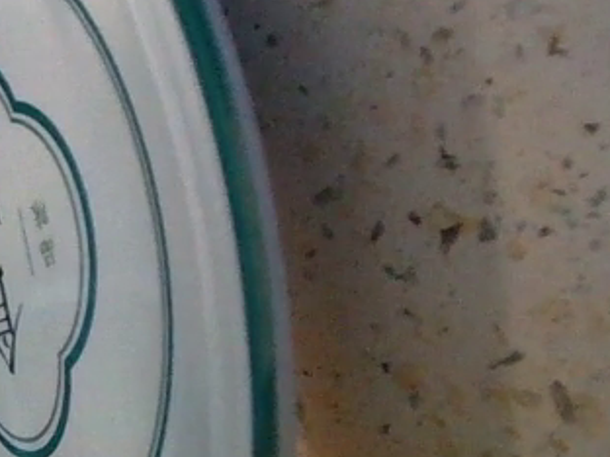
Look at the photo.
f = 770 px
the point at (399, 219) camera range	8 cm.
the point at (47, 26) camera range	11 cm.
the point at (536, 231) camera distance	7 cm.
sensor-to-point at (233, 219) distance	7 cm.
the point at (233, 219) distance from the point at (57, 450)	8 cm.
